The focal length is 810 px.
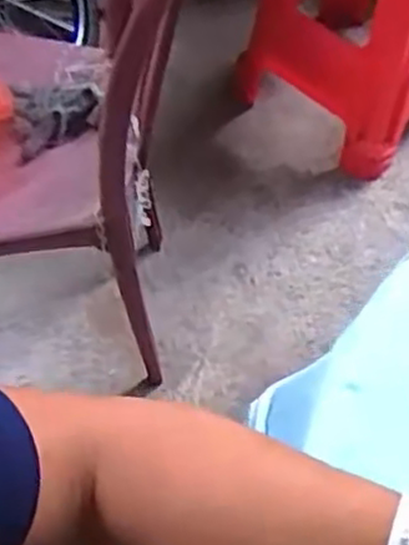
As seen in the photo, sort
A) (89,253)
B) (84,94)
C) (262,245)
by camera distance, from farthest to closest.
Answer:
(262,245)
(89,253)
(84,94)

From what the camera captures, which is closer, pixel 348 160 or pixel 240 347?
pixel 240 347

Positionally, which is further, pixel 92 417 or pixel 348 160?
pixel 348 160

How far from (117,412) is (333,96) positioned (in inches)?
61.45

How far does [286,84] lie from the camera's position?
1914 millimetres

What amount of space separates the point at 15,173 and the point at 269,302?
62.1 centimetres

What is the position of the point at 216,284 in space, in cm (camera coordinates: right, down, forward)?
(2.4, 2.6, 160.0)

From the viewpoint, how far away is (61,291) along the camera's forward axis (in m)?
1.551

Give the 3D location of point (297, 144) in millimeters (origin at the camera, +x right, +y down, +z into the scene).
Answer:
(205, -277, 1823)

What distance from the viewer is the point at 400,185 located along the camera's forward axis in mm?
1764

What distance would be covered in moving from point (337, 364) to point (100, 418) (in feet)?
0.520

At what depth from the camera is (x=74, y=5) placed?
2.093m

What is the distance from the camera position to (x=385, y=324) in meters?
0.494

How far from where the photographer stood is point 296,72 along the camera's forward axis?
1918mm

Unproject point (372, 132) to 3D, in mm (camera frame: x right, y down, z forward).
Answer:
(335, -274, 1656)

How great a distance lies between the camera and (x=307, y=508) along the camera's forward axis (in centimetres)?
36.6

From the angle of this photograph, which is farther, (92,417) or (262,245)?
(262,245)

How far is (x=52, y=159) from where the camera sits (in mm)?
1131

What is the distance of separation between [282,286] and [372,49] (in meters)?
0.568

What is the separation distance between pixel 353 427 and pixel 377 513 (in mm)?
113

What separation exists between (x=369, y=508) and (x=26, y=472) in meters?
0.159

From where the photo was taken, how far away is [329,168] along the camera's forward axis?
1.804m

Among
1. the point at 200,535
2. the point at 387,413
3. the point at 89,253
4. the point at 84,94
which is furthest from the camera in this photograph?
the point at 89,253
